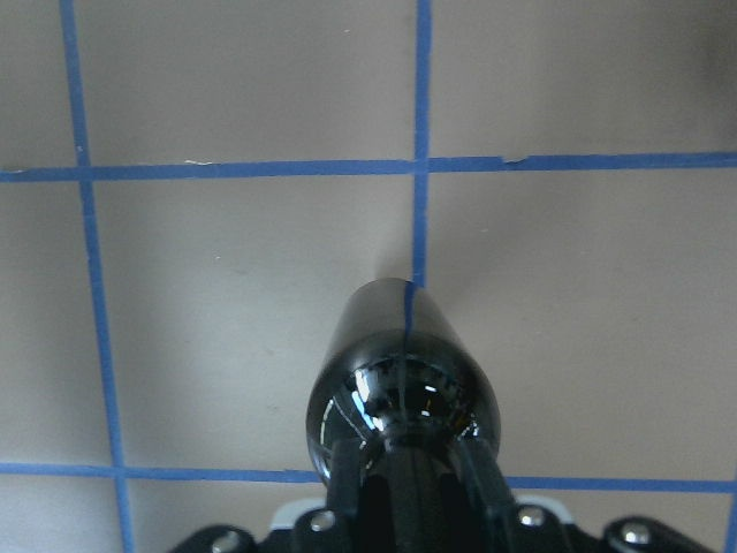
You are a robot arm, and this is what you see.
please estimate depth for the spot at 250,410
It's 16 inches away.
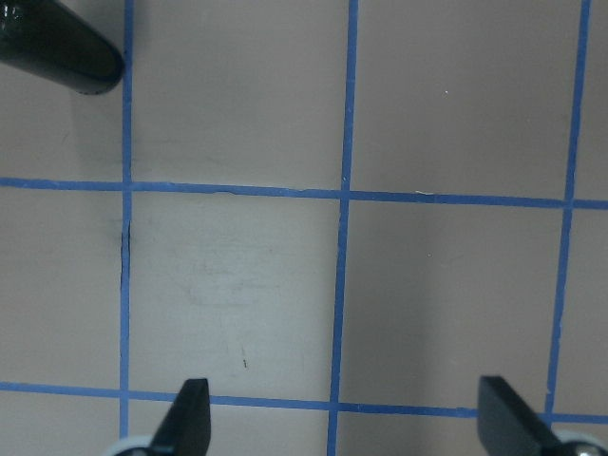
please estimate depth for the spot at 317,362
It's 19 inches away.
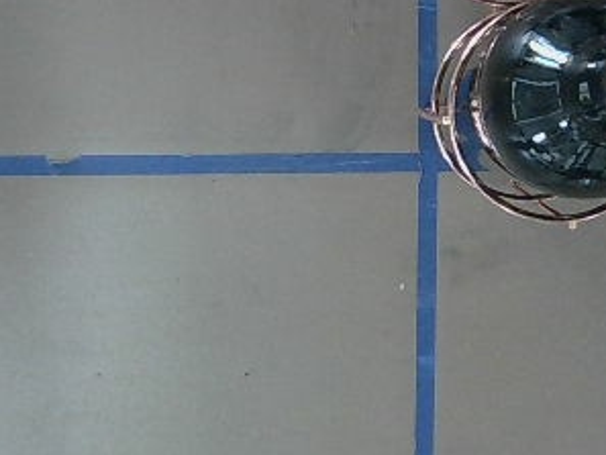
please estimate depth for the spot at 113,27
It's 18 inches away.
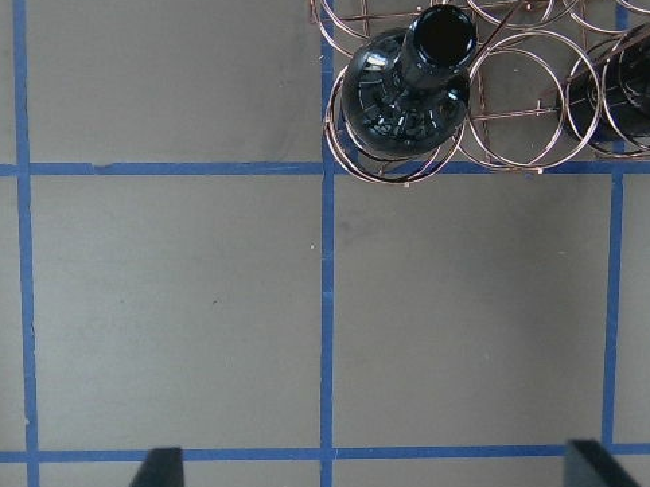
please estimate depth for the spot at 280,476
It's 21 inches away.
